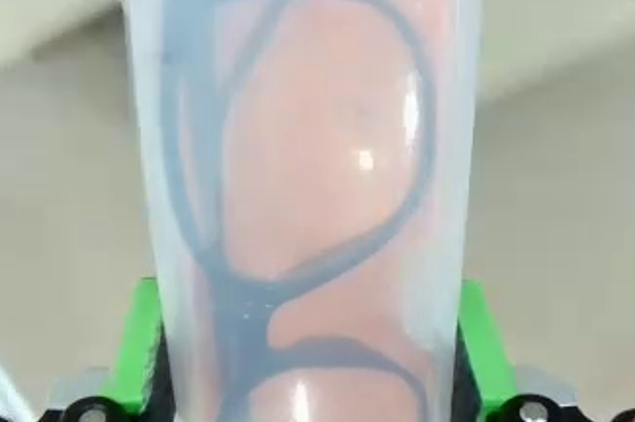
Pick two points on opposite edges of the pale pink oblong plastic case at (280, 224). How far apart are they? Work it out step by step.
Real size ≈ 5.7 cm
Endpoints: (151, 224), (465, 224)
Size in the image = 465 − 151 = 314 px
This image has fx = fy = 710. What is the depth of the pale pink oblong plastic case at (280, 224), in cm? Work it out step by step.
Distance = focal length × real size ÷ size in the image = 710 × 5.7 ÷ 314 = 12.9 cm
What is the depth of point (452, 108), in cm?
12.1
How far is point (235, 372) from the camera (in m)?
0.127
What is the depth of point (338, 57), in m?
0.116
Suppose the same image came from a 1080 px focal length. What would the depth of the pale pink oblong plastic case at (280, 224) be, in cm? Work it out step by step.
Distance = focal length × real size ÷ size in the image = 1080 × 5.7 ÷ 314 = 19.6 cm
